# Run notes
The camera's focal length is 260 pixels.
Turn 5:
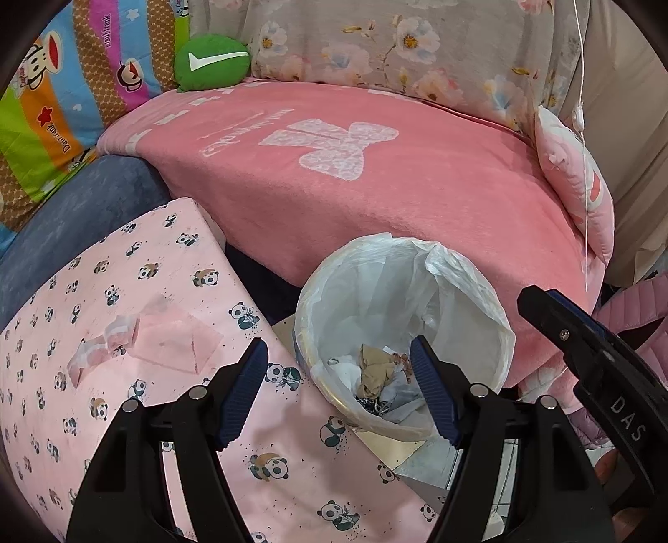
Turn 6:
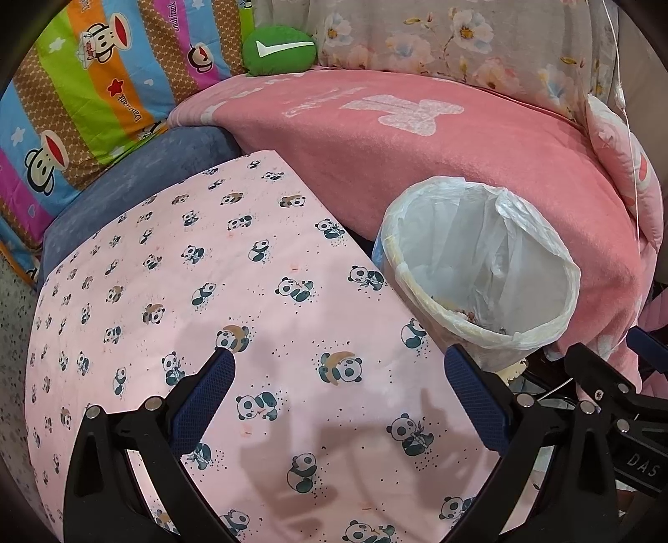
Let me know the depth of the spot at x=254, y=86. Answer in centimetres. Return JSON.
{"estimate_cm": 70.3}
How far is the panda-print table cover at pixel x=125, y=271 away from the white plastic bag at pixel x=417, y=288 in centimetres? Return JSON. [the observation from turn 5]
{"estimate_cm": 43.5}
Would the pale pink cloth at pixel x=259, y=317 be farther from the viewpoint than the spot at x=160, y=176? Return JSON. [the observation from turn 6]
{"estimate": false}
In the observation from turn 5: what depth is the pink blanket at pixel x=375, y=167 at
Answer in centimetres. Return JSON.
{"estimate_cm": 39.4}
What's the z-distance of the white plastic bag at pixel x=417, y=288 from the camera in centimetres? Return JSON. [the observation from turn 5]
{"estimate_cm": 36.9}
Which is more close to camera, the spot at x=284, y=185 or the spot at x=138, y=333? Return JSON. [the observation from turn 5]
{"estimate": "spot at x=138, y=333"}
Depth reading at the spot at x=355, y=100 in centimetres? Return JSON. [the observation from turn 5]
{"estimate_cm": 64.0}
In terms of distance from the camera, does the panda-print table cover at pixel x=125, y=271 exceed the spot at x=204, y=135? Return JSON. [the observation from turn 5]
{"estimate": false}
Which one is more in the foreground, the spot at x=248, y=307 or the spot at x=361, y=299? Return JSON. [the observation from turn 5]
{"estimate": "spot at x=248, y=307"}
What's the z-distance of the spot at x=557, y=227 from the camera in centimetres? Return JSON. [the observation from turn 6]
{"estimate_cm": 26.8}
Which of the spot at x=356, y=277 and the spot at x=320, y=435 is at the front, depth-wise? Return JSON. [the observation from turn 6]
{"estimate": "spot at x=320, y=435"}
